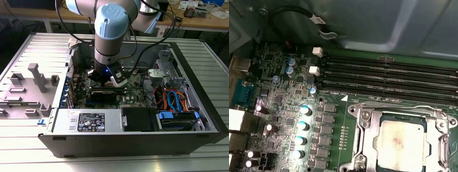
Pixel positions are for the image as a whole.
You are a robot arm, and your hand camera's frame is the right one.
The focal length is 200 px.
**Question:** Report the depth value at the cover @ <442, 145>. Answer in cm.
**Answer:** 16.9 centimetres from the camera.

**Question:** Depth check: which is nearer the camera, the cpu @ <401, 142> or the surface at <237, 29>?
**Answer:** The surface at <237, 29> is nearer the lens.

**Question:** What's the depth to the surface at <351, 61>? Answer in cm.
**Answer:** It's 19.9 centimetres away.

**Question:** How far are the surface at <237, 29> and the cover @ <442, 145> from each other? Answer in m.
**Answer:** Somewhere around 0.193 metres.

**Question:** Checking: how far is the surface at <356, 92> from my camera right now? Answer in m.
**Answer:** About 0.192 metres from the camera.

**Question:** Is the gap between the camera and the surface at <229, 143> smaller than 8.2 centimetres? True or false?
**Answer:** false

